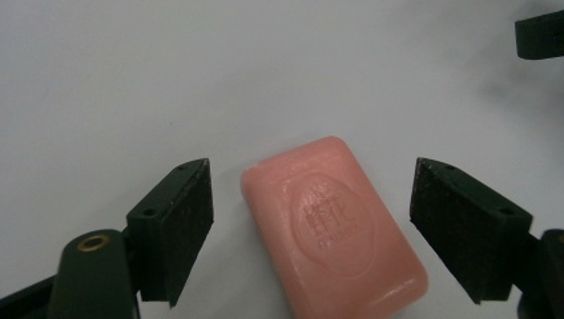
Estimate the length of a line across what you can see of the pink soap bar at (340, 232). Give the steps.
Actual size ≈ 5.0 cm
Edge pixels: (272, 261), (389, 212)
Size in the image = √((389 - 272)² + (261 - 212)²) = 127 px
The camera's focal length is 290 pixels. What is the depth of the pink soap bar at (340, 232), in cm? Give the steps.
Distance = focal length · actual size / size in the image = 290 · 5.0 / 127 = 11.4 cm
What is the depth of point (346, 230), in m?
0.112
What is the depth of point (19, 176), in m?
0.148
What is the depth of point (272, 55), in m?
0.194
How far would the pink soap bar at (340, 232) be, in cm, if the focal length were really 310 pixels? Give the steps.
Distance = focal length · actual size / size in the image = 310 · 5.0 / 127 = 12.2 cm
